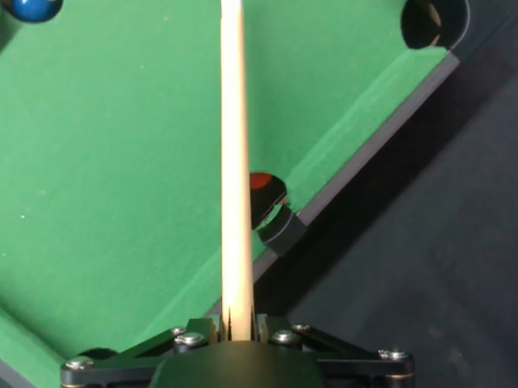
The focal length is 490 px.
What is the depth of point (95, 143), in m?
0.28
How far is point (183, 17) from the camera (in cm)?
28.0
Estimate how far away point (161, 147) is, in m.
0.29
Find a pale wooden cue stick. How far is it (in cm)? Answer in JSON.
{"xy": [237, 257], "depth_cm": 17.9}
